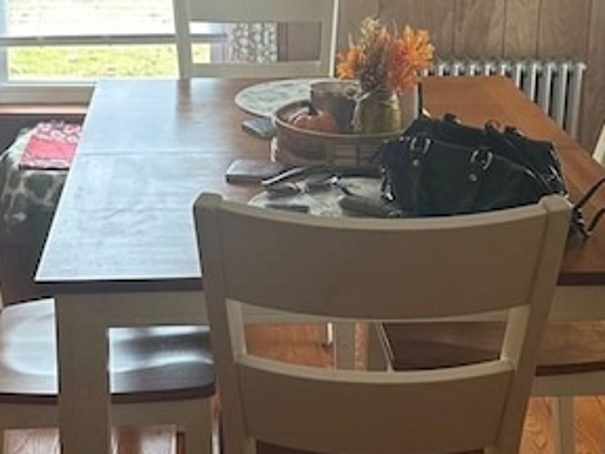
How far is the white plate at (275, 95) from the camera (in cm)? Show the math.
Edges: (234, 102), (327, 78)
True size ~ 20.0 cm
Size in pixels = sqrt((327 - 234)**2 + (102 - 78)**2) = 96 px
Focal length ~ 1400 px
Depth = focal length * true size / size in pixels = 1400 * 20.0 / 96 = 291.7 cm
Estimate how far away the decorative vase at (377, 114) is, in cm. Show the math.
Edges: (353, 113), (401, 113)
True size ~ 8.3 cm
Size in pixels = 401 - 353 = 48 px
Depth = focal length * true size / size in pixels = 1400 * 8.3 / 48 = 242.1 cm
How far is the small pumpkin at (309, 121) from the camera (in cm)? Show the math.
Edges: (288, 117), (336, 125)
True size ~ 8.7 cm
Size in pixels = sqrt((336 - 288)**2 + (125 - 117)**2) = 49 px
Depth = focal length * true size / size in pixels = 1400 * 8.7 / 49 = 248.6 cm
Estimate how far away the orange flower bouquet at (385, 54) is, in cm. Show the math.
Edges: (337, 59), (434, 59)
True size ~ 16.8 cm
Size in pixels = 434 - 337 = 97 px
Depth = focal length * true size / size in pixels = 1400 * 16.8 / 97 = 242.5 cm
